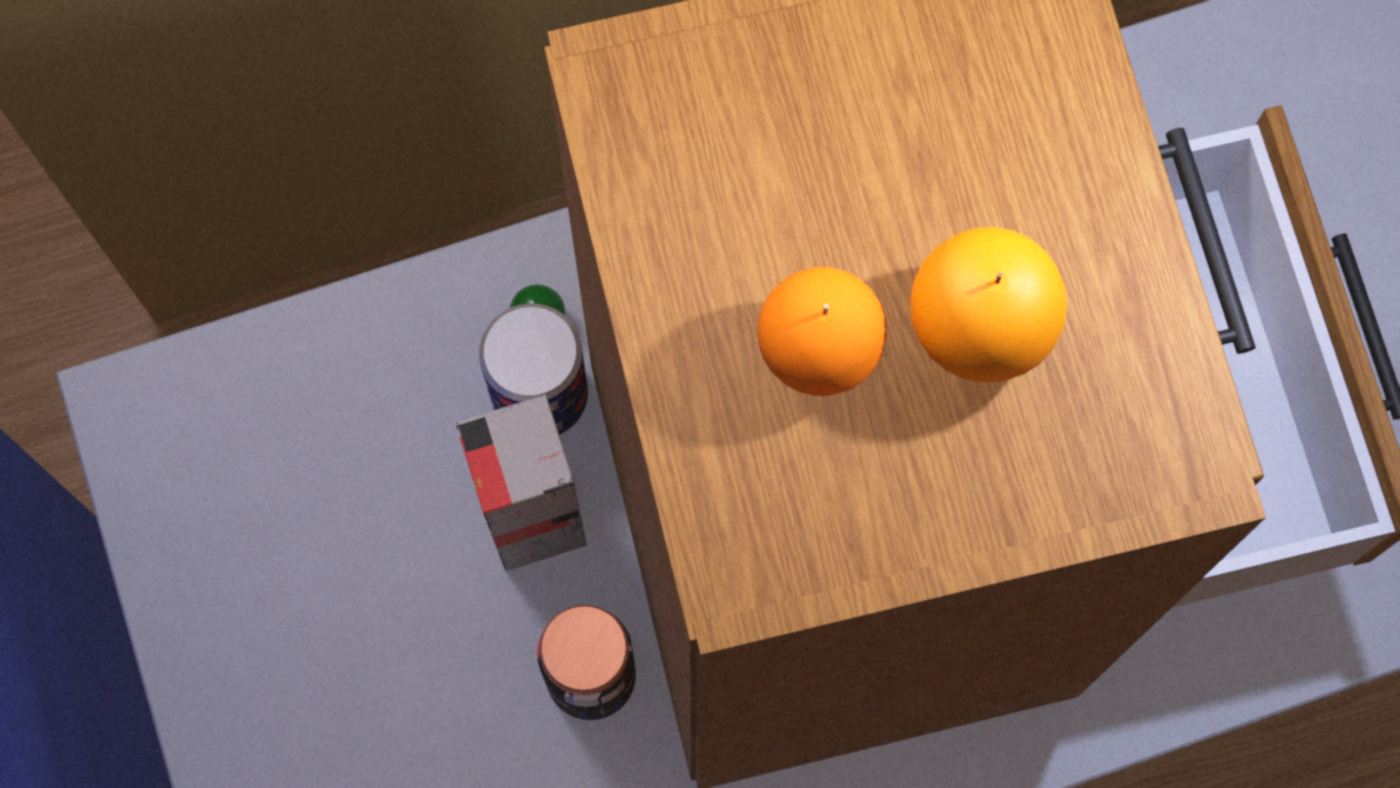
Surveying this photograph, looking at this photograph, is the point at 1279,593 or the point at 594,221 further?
the point at 1279,593

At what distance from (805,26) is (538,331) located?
493 mm

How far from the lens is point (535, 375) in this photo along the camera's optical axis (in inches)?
63.99

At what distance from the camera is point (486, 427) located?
1.533m

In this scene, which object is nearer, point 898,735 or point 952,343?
point 952,343

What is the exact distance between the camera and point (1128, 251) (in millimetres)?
1162

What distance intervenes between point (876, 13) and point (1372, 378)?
462mm

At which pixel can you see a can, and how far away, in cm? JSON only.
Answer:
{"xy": [535, 362], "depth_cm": 162.8}

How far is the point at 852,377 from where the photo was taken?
3.614ft

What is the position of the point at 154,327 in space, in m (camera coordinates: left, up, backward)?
(0.603, 0.073, -2.520)

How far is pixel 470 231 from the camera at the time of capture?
2.553 metres

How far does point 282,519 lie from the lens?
1.708 meters

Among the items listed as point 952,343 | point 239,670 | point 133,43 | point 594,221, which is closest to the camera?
point 952,343

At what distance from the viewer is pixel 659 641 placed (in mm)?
1627

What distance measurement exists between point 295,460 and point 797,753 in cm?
44.5

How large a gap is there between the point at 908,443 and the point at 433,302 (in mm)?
702

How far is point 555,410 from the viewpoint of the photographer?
5.442ft

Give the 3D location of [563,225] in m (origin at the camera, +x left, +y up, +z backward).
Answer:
(0.106, 0.131, -1.775)
